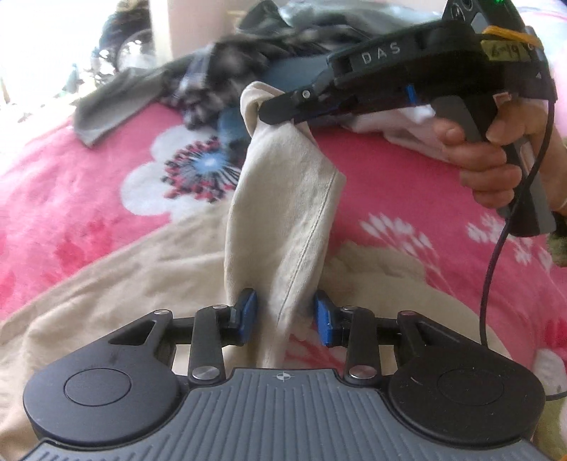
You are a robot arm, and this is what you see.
Depth estimate for pixel (141, 271), please. [mm] Answer: 209
What's the camera depth reading for pixel (485, 235) in mm? Answer: 258
Need to know if pixel (86, 225) is further from the camera than pixel (129, 53). Answer: No.
Judging from the image, how far is pixel (141, 271) from pixel (195, 220) in mm? Answer: 75
Pixel (195, 220) or pixel (402, 330): which one is farther away from the camera? Answer: pixel (195, 220)
Could you work out the distance between pixel (253, 65) and pixel (129, 53) in mm? Answer: 1746
In this picture, how far from the camera is pixel (253, 65) in mm? Answer: 315
